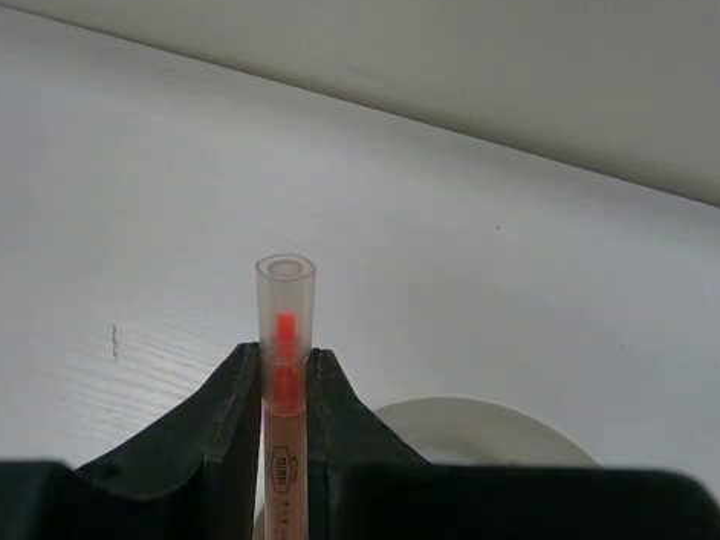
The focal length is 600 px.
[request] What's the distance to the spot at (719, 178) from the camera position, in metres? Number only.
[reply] 0.369
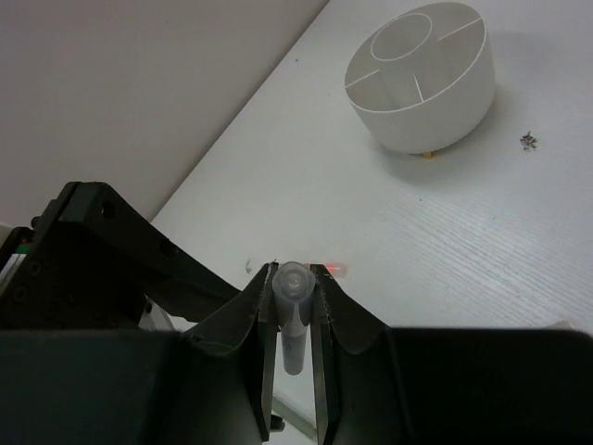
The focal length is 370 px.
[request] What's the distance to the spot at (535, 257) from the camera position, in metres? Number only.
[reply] 0.313
